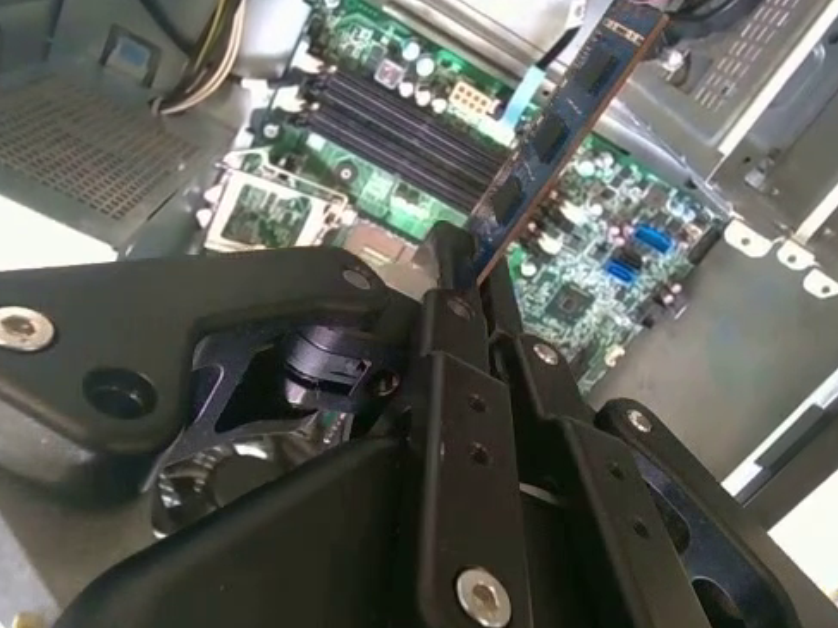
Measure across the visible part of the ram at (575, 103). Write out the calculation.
Actual span ≈ 5.8 cm
Edges: (478, 238), (647, 5)
Span in the image = √((647 - 478)² + (238 - 5)²) = 288 px
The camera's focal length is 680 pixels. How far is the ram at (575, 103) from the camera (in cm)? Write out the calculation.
Distance from the camera = focal length × actual span / span in the image = 680 × 5.8 / 288 = 13.7 cm
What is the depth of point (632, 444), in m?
0.110
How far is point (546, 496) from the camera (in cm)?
9.1
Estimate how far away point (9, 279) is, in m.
0.072
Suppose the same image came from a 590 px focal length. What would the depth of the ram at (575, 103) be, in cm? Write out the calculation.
Distance from the camera = focal length × actual span / span in the image = 590 × 5.8 / 288 = 11.9 cm
